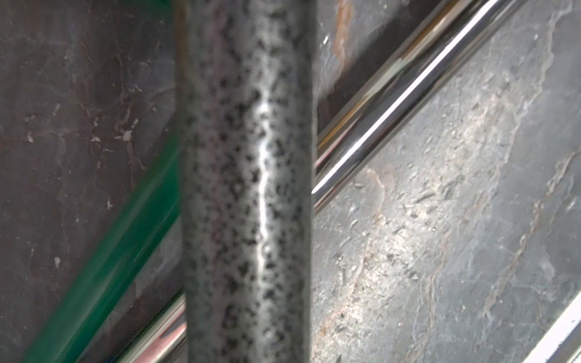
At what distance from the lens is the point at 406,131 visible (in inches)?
6.62

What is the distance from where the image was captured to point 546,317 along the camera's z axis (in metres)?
0.18

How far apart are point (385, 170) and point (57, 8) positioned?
163 mm

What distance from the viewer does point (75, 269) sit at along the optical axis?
0.17m

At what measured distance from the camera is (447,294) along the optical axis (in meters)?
0.17

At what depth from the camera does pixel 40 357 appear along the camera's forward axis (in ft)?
0.49

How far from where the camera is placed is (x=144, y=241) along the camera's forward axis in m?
0.15

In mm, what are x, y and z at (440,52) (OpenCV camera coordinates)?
(53, -42, 141)

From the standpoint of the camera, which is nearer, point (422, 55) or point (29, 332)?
point (422, 55)

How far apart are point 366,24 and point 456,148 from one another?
0.06m

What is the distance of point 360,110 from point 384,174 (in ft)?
0.12

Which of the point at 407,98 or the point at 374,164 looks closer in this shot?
the point at 407,98

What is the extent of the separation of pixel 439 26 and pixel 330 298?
0.375 feet

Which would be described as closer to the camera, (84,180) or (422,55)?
(422,55)

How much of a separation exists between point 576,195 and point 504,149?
1.48 inches

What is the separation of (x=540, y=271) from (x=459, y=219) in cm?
4.4

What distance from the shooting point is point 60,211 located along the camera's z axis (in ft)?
0.54

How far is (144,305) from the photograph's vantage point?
170 mm

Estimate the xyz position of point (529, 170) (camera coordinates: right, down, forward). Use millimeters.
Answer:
(103, -3, 171)

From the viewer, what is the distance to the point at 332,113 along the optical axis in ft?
0.55

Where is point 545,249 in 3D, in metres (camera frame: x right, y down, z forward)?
(0.114, 0.030, 0.174)
